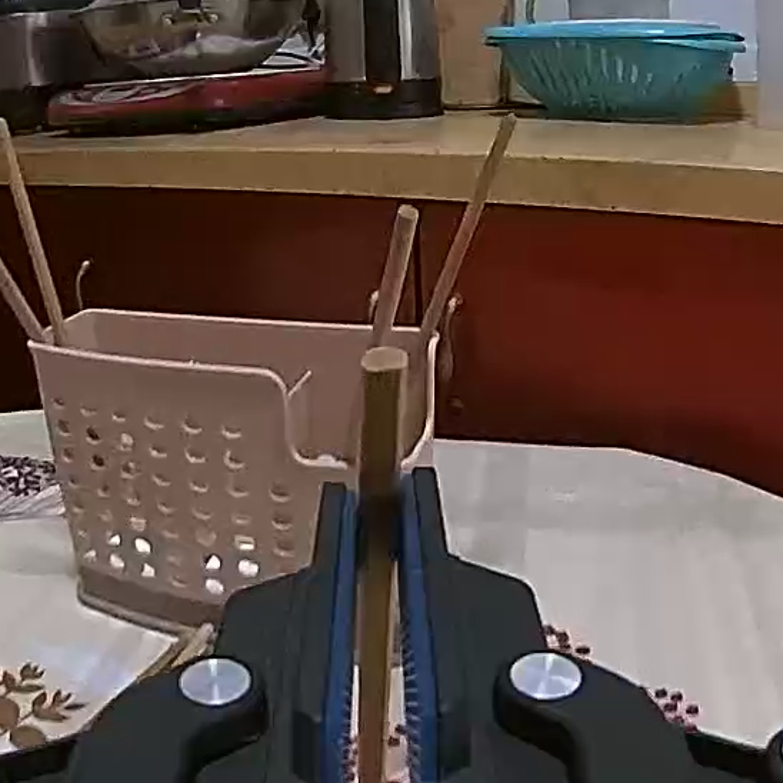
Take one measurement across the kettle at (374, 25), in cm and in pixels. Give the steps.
Real size: about 13.8 cm
Edges: (325, 27), (438, 24)
Apparent size = sqrt((438 - 325)^2 + (27 - 24)^2) = 113 px
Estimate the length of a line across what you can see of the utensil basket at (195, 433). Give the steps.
Real size: about 15.3 cm
Edges: (184, 626), (203, 316)
Apparent size = sqrt((203 - 184)^2 + (626 - 316)^2) = 311 px
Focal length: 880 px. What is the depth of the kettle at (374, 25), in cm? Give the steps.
Distance = focal length * real size / apparent size = 880 * 13.8 / 113 = 107.5 cm
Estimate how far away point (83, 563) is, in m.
0.424
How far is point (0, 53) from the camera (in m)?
1.162
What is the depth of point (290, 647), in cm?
8.2
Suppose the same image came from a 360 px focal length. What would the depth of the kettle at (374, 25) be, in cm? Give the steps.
Distance = focal length * real size / apparent size = 360 * 13.8 / 113 = 44.0 cm
